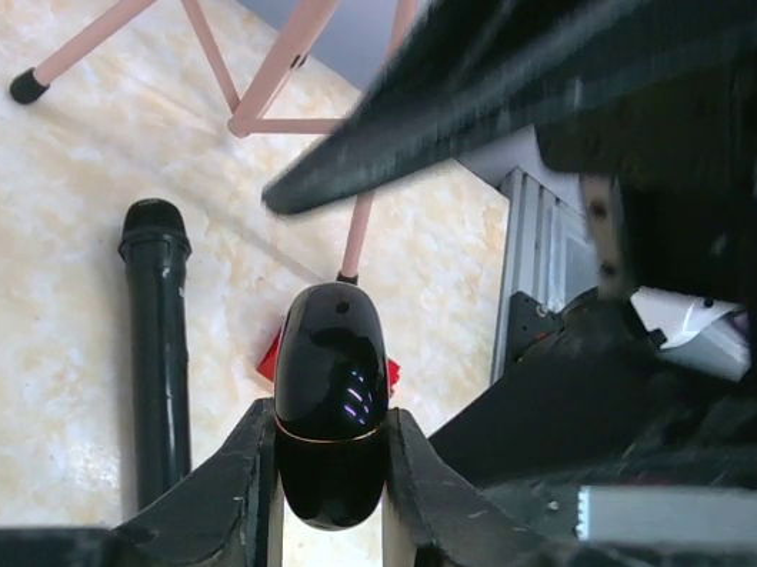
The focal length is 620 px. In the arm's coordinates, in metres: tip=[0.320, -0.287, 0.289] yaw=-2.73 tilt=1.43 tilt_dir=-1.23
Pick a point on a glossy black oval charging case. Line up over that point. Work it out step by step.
Glossy black oval charging case: pixel (333, 372)
Where the gripper would land: (332, 422)
Gap right in the image ≈ -0.016 m
Gap up in the image ≈ -0.006 m, after correcting for the viewing angle (in raw pixels, the point is above the landing spot)
Image right, in the arm's axes = (cos(yaw), sin(yaw)) = (cos(-2.73), sin(-2.73)) = (-0.916, -0.400)
Image up, in the arm's axes = (-sin(yaw), cos(yaw)) = (0.400, -0.916)
Move = gap right * image right + gap up * image up = -0.016 * (-0.916, -0.400) + (-0.006) * (0.400, -0.916) = (0.012, 0.012) m
Goal = tip + move = (0.320, -0.287) + (0.012, 0.012) = (0.332, -0.275) m
Length of the move = sqrt(0.012^2 + 0.012^2) = 0.017 m
Lined up to begin with (within 0.02 m)? 0.017 < 0.02, so yes
